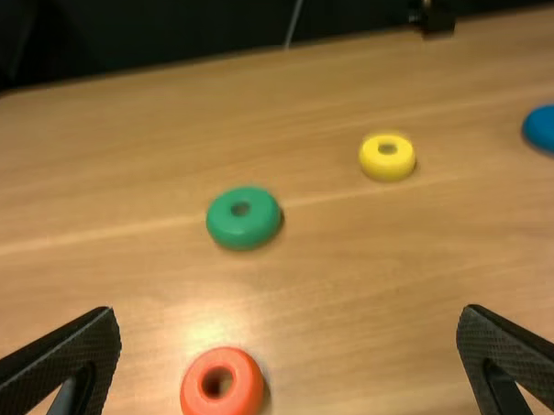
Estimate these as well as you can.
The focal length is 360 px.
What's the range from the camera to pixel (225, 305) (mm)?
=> approximately 240mm
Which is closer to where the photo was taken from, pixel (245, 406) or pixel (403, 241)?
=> pixel (245, 406)
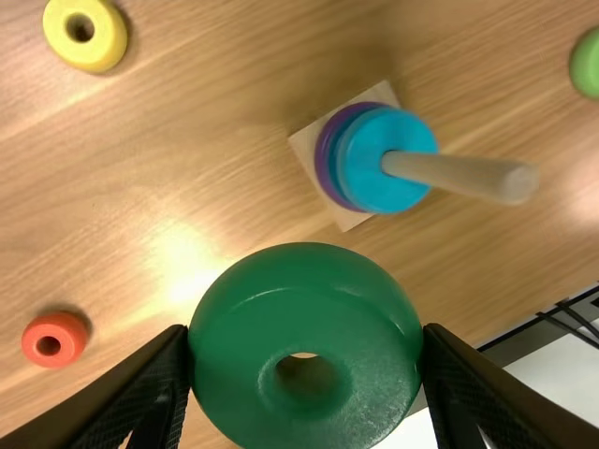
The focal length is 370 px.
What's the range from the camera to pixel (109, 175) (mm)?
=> approximately 270mm
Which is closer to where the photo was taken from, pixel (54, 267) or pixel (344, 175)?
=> pixel (344, 175)
